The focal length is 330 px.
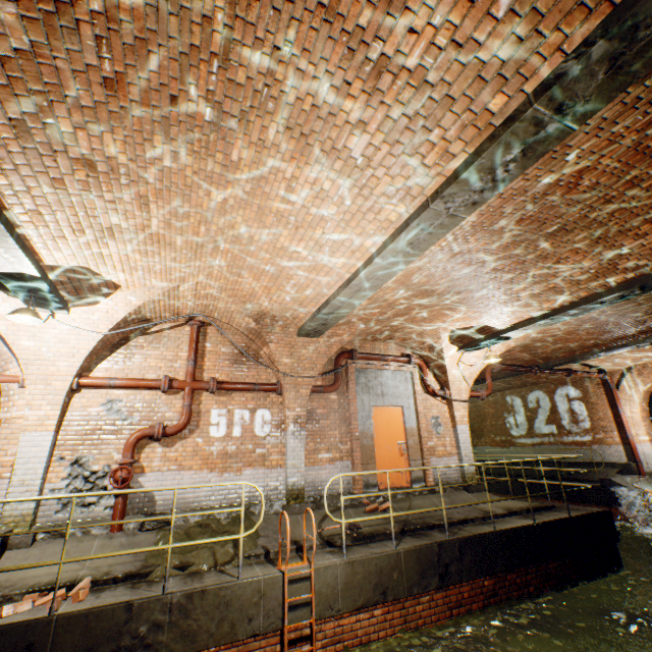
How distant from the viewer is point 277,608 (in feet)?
15.8

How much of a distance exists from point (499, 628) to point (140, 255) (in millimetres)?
9268

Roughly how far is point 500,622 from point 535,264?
6804mm

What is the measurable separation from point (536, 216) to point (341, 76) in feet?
11.3

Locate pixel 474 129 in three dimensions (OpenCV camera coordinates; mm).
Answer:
(1370, -1813, 3014)

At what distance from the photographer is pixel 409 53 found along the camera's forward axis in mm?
2574

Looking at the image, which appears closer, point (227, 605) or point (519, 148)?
point (519, 148)

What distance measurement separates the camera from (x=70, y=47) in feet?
8.04

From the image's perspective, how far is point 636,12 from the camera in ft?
6.82

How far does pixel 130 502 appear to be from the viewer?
6.38 m

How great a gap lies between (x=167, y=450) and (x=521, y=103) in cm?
793

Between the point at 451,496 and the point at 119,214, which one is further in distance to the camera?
the point at 451,496

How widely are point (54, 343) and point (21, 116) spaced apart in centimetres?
476

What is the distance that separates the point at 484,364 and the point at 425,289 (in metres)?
5.14

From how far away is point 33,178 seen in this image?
3414 millimetres

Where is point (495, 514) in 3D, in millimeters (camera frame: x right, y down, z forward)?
(4116, 4585, 7910)

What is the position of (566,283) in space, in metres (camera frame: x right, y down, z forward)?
(4.72, -0.83, 6.39)

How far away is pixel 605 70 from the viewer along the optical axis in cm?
240

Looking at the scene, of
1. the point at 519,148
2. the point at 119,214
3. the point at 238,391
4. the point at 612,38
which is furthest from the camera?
the point at 238,391

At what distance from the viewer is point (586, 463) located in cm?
1482

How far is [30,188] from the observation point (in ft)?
11.5

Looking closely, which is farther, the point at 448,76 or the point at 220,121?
the point at 220,121

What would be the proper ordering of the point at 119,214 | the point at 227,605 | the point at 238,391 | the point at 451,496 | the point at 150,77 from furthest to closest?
the point at 451,496 → the point at 238,391 → the point at 227,605 → the point at 119,214 → the point at 150,77
